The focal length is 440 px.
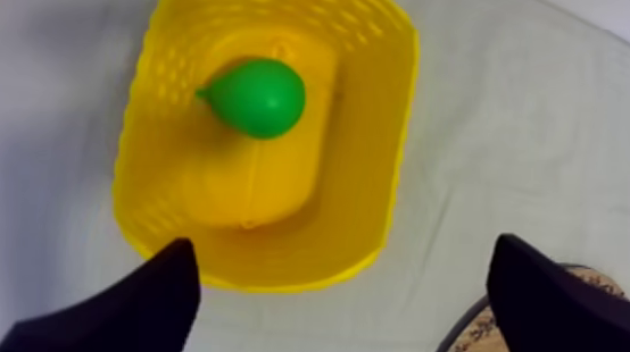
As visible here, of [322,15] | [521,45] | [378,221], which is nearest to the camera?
[378,221]

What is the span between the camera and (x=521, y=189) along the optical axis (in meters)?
0.44

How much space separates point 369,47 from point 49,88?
31.2 centimetres

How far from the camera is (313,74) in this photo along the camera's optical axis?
0.40m

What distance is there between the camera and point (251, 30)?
1.242 feet

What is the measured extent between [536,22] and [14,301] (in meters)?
0.66

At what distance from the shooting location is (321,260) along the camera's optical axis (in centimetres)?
32.3

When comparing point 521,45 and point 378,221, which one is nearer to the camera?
point 378,221

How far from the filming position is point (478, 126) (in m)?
0.43

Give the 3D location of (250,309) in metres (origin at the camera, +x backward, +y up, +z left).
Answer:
(-0.401, -0.126, 0.061)

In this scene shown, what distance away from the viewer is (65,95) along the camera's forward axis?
0.38 metres

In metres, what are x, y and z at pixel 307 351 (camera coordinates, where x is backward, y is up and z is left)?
(-0.406, -0.171, 0.008)

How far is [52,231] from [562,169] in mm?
547

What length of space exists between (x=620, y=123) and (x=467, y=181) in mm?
244

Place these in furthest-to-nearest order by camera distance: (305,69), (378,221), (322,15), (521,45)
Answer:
1. (521,45)
2. (305,69)
3. (322,15)
4. (378,221)

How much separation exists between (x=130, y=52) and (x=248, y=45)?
118 millimetres

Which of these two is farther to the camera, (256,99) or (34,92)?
(34,92)

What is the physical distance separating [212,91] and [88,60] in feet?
0.47

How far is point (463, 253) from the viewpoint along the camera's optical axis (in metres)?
0.43

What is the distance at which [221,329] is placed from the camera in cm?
39.6

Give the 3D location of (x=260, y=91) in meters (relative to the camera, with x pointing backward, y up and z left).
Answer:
(-0.336, 0.065, 0.042)

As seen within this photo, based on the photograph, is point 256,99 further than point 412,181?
No

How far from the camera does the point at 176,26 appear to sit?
30.1 cm
